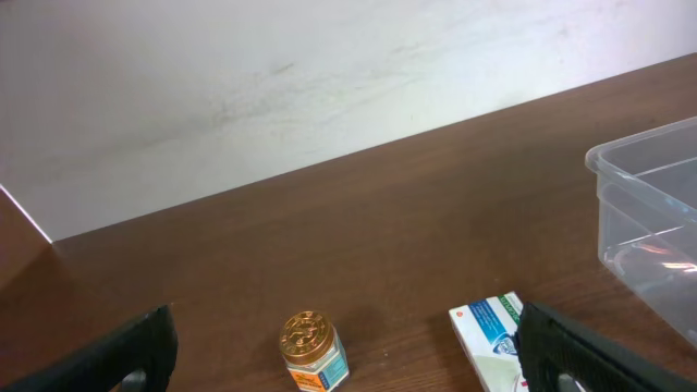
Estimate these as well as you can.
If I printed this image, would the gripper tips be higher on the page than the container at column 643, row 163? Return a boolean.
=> False.
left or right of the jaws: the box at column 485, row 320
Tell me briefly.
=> The box at column 485, row 320? right.
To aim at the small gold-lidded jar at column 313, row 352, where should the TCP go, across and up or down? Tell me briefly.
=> Move 2.4 cm to the left and 12.5 cm down.
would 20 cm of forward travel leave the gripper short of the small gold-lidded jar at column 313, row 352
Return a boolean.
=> false
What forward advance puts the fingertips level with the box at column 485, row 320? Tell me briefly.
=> Approx. 11.3 cm.
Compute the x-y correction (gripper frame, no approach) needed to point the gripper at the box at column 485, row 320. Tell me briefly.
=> Go 9.5 cm to the right and 11.4 cm down.
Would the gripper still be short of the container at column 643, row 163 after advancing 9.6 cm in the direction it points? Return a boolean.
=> true
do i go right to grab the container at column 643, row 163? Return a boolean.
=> true
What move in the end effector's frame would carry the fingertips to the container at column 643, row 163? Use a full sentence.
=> Go 22.7 cm to the right, 2.4 cm down and 18.3 cm forward.
